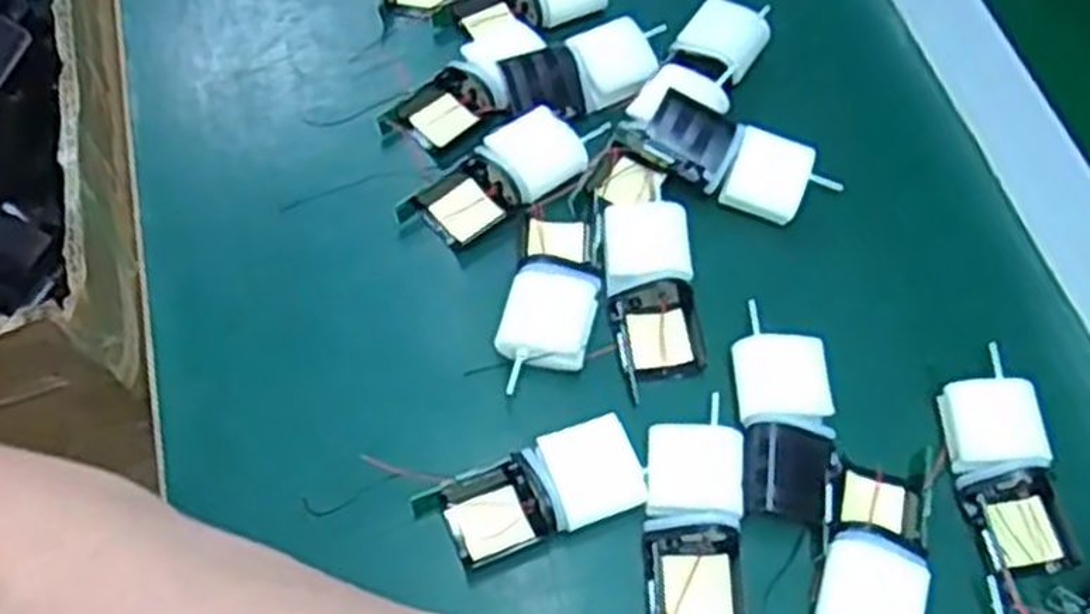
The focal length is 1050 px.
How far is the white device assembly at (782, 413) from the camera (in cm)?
42.2
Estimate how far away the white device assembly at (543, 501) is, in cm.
40.6
